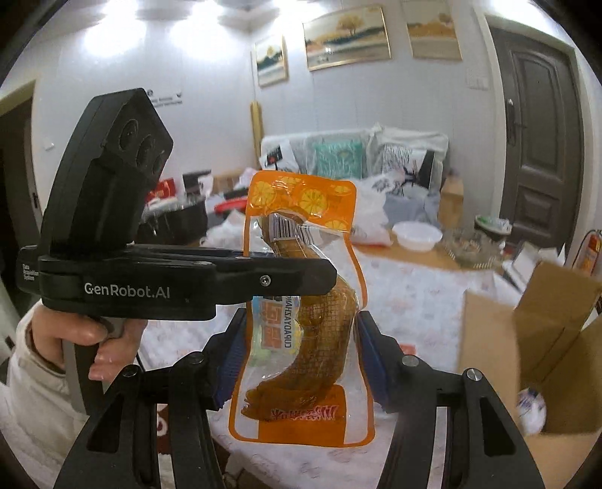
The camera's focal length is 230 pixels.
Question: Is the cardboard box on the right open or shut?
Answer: Open

Question: Need the farther of the orange snack pouch near x=301, y=320 and point x=268, y=454 from the camera.
Answer: point x=268, y=454

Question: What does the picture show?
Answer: A black gripper holds up a packaged snack in a cluttered room, while a person's hand grips another black device on the left.

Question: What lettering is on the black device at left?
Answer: GenRobot.AI

